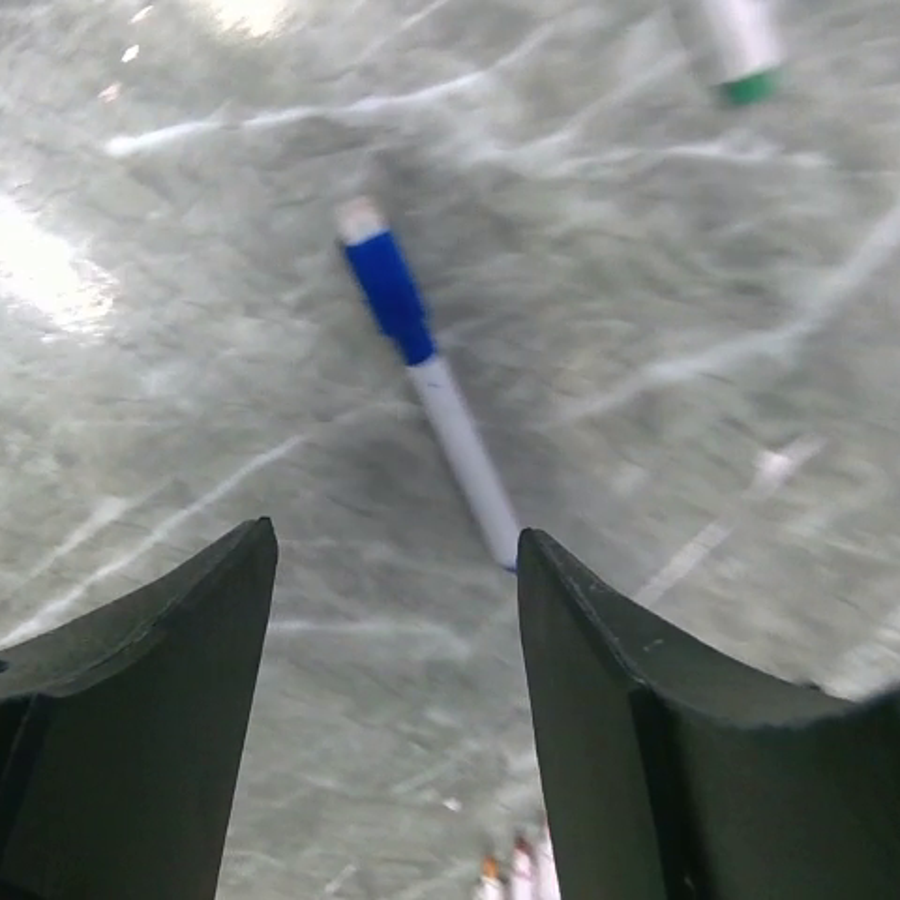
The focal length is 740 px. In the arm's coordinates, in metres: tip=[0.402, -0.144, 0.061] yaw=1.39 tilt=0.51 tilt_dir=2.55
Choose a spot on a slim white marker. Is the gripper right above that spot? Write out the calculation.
Slim white marker: pixel (372, 248)
Spot straight below the gripper: (363, 445)
Gap right in the image ≈ 0.001 m
Gap up in the image ≈ 0.053 m
Image right, in the arm's axes = (cos(yaw), sin(yaw)) = (cos(1.39), sin(1.39)) = (0.180, 0.984)
Image up, in the arm's axes = (-sin(yaw), cos(yaw)) = (-0.984, 0.180)
Move = gap right × image right + gap up × image up = 0.001 × (0.180, 0.984) + 0.053 × (-0.984, 0.180) = (-0.052, 0.011) m
Target = tip + move = (0.402, -0.144) + (-0.052, 0.011) = (0.350, -0.133) m
Length of the move = √((-0.052)² + 0.011²) = 0.053 m
Lined up (within 0.02 m)? 0.053 ≥ 0.02, so no
